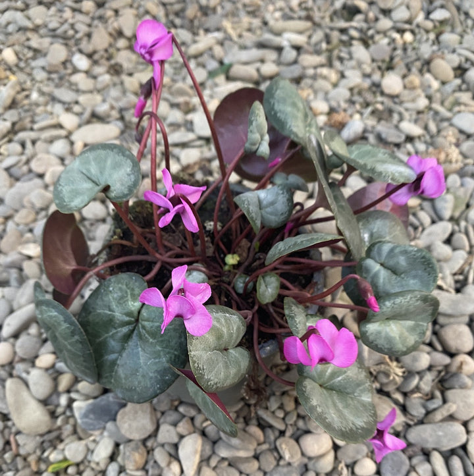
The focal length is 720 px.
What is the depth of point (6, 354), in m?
0.36
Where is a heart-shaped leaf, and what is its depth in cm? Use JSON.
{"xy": [131, 340], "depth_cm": 28.4}
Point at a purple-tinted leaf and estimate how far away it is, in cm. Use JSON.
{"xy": [239, 132], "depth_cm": 33.2}
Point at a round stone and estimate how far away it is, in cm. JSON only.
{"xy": [26, 409], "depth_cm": 34.6}
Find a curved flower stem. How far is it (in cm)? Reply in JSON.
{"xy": [209, 122], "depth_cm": 29.8}
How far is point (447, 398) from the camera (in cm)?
34.7
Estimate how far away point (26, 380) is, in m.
0.36
